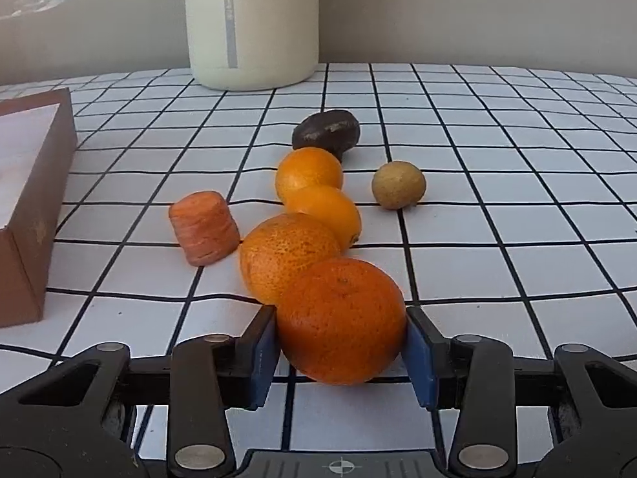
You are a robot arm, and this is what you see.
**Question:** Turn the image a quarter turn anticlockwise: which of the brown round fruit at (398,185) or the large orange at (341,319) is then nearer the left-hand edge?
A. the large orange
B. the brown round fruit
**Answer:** B

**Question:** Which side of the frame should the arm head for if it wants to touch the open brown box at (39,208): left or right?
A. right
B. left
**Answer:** B

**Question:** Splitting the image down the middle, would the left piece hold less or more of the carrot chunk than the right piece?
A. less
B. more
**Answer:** B

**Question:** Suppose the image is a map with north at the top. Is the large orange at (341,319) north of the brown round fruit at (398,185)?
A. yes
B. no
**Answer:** B

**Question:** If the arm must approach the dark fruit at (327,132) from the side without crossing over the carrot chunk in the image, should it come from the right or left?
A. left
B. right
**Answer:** B

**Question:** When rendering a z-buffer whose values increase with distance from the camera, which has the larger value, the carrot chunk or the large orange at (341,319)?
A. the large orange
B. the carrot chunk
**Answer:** B

